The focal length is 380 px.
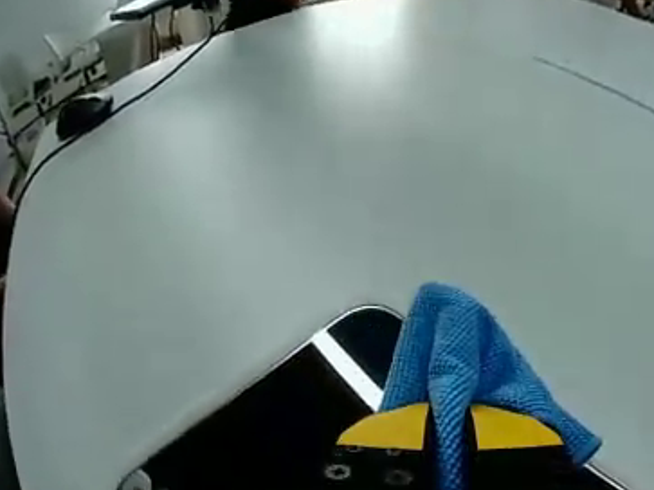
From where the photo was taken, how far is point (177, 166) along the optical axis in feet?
0.906

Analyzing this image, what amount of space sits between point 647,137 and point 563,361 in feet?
0.771

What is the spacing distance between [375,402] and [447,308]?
0.045m

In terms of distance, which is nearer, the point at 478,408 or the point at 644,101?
the point at 478,408

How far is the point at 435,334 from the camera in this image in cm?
11.9

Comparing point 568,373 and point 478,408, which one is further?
point 568,373

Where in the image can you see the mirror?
(254,460)

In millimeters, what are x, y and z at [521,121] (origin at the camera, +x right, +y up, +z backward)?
(144, 96, -248)

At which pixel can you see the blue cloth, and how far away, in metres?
(462, 350), 0.108 metres

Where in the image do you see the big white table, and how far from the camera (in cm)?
[552,143], 22.4 cm

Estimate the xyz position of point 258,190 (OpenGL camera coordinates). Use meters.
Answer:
(-0.044, 0.034, -0.235)

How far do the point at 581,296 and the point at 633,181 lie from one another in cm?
11.7

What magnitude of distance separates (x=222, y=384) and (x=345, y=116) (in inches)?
8.51

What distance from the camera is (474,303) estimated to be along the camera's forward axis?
11.8cm

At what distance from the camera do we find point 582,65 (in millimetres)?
325

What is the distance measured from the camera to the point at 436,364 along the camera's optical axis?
109 millimetres

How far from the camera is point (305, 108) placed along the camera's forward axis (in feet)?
0.999

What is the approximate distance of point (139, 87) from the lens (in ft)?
1.501

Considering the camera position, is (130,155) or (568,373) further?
(130,155)

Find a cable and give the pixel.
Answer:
(163, 80)

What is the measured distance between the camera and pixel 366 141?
0.254 metres
